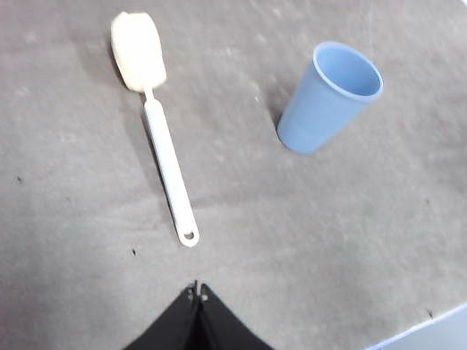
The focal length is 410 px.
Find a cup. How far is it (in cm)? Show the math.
Pixel: (310, 107)
Edge pixels: (297, 87), (354, 115)
Size in pixels = √((354 - 297)² + (115 - 87)²) = 64 px
True size ≈ 6.7 cm
Depth = focal length · true size / size in pixels = 410 · 6.7 / 64 = 42.9 cm
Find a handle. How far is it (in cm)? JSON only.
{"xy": [185, 224], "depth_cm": 38.3}
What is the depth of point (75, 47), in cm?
47.0
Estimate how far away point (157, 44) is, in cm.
44.1
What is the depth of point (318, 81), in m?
0.416
